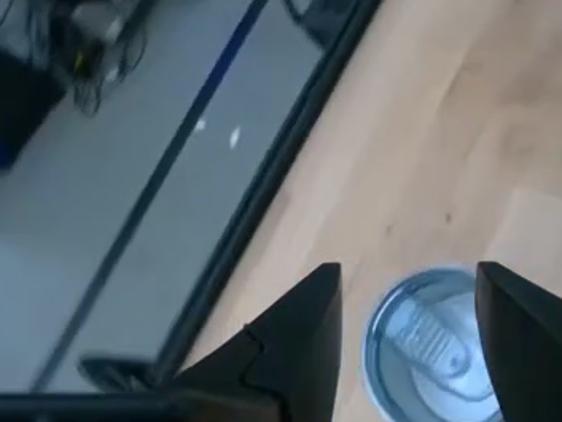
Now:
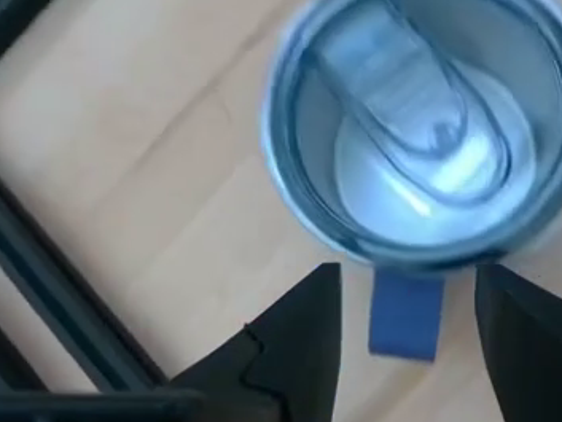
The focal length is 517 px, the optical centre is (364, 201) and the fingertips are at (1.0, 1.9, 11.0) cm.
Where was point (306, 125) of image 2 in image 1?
[388, 372]
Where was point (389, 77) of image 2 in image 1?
[422, 338]
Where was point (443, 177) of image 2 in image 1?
[464, 386]
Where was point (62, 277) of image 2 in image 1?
out of view
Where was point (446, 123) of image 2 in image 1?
[457, 356]
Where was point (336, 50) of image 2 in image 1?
[391, 329]
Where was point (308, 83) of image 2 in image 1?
[381, 349]
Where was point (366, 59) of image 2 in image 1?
[408, 331]
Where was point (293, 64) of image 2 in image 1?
[371, 340]
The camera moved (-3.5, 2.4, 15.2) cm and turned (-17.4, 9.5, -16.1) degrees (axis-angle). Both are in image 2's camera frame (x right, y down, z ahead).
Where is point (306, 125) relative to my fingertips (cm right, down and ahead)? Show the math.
Same point in image 1: (388, 372)
Lens distortion: small
Without the rotation = (388, 372) rotated by (17.4, -9.5, 16.1) degrees = (278, 200)
Parallax in y = 200 − 125 = 75 px
Pixels from centre = 200 − 201 = -1 px
Depth = (focal length × move down − pixels from centre × move ahead) ÷ parallax = (517 × 2.4 − (-1) × 15.2) ÷ 75 = (1240.8 − (-15.2)) ÷ 75 = 1256 ÷ 75 = 16.7 cm
Right of the camera = (x − centre x) × depth ÷ focal length = (306 − 364) × 16.7 ÷ 517 = -1.9 cm
Down from the camera = (y − centre y) × depth ÷ focal length = (125 − 201) × 16.7 ÷ 517 = -2.5 cm
From the fingertips = (right, down, depth) − fingertips = (-1.9, -2.5, 16.7) − (1.0, 1.9, 11.0) = (-2.9, -4.4, 5.7) cm
Between the fingers? no
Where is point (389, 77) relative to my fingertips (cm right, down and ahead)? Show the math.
Same point in image 1: (422, 338)
Lens distortion: small
Without the rotation = (422, 338) rotated by (17.4, -9.5, 16.1) degrees = (319, 178)
Parallax in y = 178 − 77 = 101 px
Pixels from centre = 178 − 201 = -23 px
Depth = (focal length × move down − pixels from centre × move ahead) ÷ parallax = (517 × 2.4 − (-23) × 15.2) ÷ 101 = (1240.8 − (-349.6)) ÷ 101 = 1590.4 ÷ 101 = 15.7 cm
Right of the camera = (x − centre x) × depth ÷ focal length = (389 − 364) × 15.7 ÷ 517 = 0.8 cm
Down from the camera = (y − centre y) × depth ÷ focal length = (77 − 201) × 15.7 ÷ 517 = -3.8 cm
From the fingertips = (right, down, depth) − fingertips = (0.8, -3.8, 15.7) − (1.0, 1.9, 11.0) = (-0.2, -5.7, 4.7) cm
Between the fingers? no
